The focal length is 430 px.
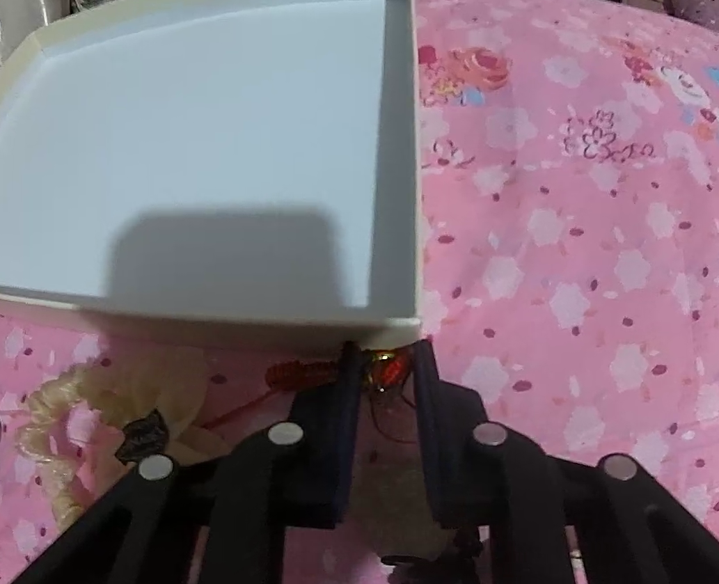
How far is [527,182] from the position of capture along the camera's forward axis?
0.527ft

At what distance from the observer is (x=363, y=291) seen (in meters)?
0.151

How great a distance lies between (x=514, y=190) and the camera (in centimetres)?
16.0

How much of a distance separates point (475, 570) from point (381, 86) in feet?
0.685

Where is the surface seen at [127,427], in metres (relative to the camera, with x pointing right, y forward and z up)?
(-0.077, 0.123, -0.047)

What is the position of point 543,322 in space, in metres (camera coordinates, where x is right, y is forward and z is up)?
(0.063, 0.138, -0.012)

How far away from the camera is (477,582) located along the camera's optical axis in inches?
4.16

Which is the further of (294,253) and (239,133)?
(239,133)

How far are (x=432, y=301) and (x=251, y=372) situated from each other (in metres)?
0.067

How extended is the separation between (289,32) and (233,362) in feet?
0.649

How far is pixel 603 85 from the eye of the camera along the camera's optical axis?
17.4 centimetres

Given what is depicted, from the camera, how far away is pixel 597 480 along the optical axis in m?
0.063

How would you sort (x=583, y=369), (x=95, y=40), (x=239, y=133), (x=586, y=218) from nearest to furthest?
(x=583, y=369) → (x=586, y=218) → (x=239, y=133) → (x=95, y=40)

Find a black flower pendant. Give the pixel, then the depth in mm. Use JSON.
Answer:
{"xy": [440, 578], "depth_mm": 108}

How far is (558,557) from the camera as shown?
0.154 ft

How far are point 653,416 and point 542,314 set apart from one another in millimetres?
56

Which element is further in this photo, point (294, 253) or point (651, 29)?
point (651, 29)

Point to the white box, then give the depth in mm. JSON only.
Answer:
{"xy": [175, 313], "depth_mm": 119}

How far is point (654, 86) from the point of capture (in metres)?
0.171
